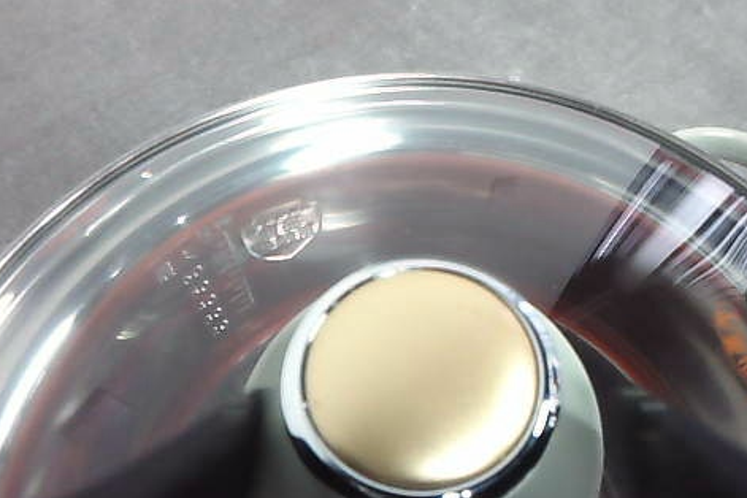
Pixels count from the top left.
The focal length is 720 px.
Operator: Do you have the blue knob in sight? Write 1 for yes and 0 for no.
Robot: 0
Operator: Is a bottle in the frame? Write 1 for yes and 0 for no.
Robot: 0
Operator: fingertips to the knob @ <419, 379>, full move in tool frame pls
Round it. Reply in plain English.
Robot: 0 centimeters to the left, 1 centimeter up and 1 centimeter back in the gripper frame.
Operator: can u tell if the lid @ <402, 186> is left or right of gripper
Reply in plain English.
Robot: The answer is left.
